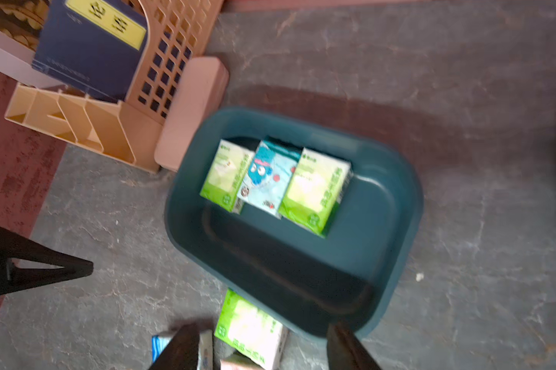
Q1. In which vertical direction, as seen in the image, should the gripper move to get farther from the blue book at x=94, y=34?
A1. down

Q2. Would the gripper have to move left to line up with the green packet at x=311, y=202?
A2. no

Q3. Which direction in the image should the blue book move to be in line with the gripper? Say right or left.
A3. right

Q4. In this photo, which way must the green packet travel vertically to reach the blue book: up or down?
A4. up

